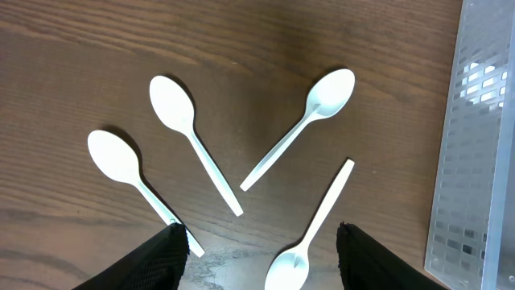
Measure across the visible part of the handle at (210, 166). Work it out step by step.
Actual size ≈ 10.0 cm
Edge pixels: (190, 134), (240, 214)
Size in the image = √((240 - 190)² + (214 - 134)²) = 94 px
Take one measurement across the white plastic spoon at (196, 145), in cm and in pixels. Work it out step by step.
Actual size ≈ 16.9 cm
Edge pixels: (155, 76), (238, 215)
Size in the image = √((238 - 155)² + (215 - 76)²) = 162 px
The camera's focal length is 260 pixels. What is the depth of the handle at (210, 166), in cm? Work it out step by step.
Distance = focal length · actual size / size in the image = 260 · 10.0 / 94 = 27.7 cm
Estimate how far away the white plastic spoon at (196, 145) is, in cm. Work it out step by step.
Distance = focal length · actual size / size in the image = 260 · 16.9 / 162 = 27.1 cm
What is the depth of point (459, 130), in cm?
26.3
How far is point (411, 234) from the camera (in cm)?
27.4
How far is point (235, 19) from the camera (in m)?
0.297
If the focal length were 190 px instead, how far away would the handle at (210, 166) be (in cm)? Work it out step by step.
Distance = focal length · actual size / size in the image = 190 · 10.0 / 94 = 20.2 cm
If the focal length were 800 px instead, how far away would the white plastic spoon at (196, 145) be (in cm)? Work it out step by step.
Distance = focal length · actual size / size in the image = 800 · 16.9 / 162 = 83.5 cm
